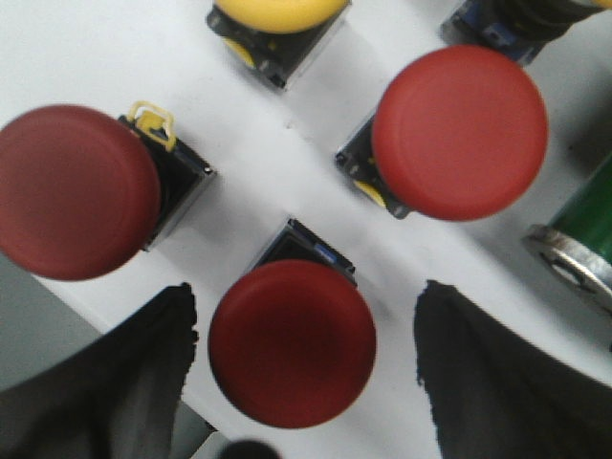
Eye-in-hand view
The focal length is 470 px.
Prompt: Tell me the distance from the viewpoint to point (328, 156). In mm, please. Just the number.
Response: 177

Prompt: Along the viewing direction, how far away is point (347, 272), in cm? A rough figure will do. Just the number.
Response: 16

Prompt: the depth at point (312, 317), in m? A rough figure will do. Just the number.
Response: 0.10

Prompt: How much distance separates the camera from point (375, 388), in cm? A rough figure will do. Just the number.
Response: 18

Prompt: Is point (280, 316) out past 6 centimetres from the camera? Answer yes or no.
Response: Yes

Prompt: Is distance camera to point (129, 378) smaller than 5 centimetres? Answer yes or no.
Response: No

